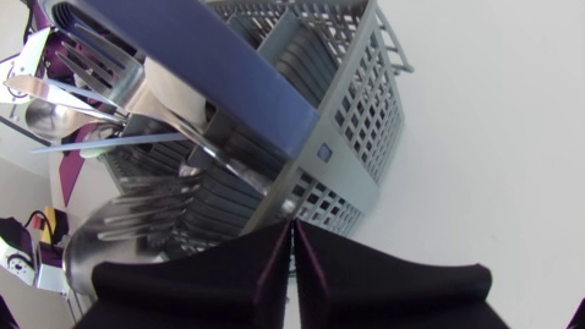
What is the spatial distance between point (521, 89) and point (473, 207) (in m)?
0.106

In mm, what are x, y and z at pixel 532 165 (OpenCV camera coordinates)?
(168, 3, 141)

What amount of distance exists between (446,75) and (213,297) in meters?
0.229

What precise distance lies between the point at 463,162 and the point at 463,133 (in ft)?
0.072

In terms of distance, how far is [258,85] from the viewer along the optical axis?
0.073 metres

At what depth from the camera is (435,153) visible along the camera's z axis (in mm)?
182

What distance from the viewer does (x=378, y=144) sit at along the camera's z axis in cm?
15.5

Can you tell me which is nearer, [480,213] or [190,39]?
[190,39]

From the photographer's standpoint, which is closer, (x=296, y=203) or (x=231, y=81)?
(x=231, y=81)

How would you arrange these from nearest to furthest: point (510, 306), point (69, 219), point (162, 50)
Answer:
1. point (162, 50)
2. point (510, 306)
3. point (69, 219)

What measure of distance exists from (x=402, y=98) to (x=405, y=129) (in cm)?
2.8

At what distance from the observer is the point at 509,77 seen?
166 mm

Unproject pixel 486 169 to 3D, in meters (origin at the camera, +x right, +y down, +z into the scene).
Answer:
(0.134, 0.005, 0.159)

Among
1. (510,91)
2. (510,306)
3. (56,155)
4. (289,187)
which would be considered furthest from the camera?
(56,155)

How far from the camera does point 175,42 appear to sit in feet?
0.196

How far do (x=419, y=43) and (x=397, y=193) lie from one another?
14.1 cm

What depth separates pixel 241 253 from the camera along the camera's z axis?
0.064m

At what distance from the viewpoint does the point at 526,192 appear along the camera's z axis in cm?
13.9

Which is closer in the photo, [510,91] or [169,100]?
[169,100]

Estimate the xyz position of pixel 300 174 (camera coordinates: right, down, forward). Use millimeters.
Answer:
(3, 3, 96)

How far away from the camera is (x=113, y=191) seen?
38.9 centimetres

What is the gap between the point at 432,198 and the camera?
0.173 meters

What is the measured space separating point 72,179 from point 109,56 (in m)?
0.609
